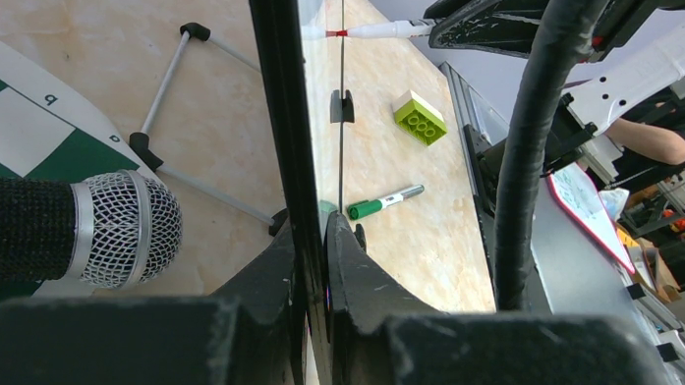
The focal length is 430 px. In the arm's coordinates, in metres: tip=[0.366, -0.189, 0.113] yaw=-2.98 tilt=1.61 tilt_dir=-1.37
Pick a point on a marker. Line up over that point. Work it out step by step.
Marker: pixel (365, 208)
Spot straight below the gripper: (190, 322)
Offset right in the picture ~ 0.132 m
Offset up in the picture ~ 0.138 m
Picture right, in the arm's axes = (cos(yaw), sin(yaw)) = (cos(-2.98), sin(-2.98)) = (-0.987, -0.161)
Picture up, in the arm's axes = (-sin(yaw), cos(yaw)) = (0.161, -0.987)
Move = offset right * picture right + offset up * picture up = 0.132 * (-0.987, -0.161) + 0.138 * (0.161, -0.987) = (-0.108, -0.157) m
New position = tip + move = (0.366, -0.189) + (-0.108, -0.157) = (0.258, -0.346) m
Length of the move = sqrt((-0.108)**2 + (-0.157)**2) = 0.191 m
Lined up before the move (within 0.02 m)? 0.191 >= 0.02, so no
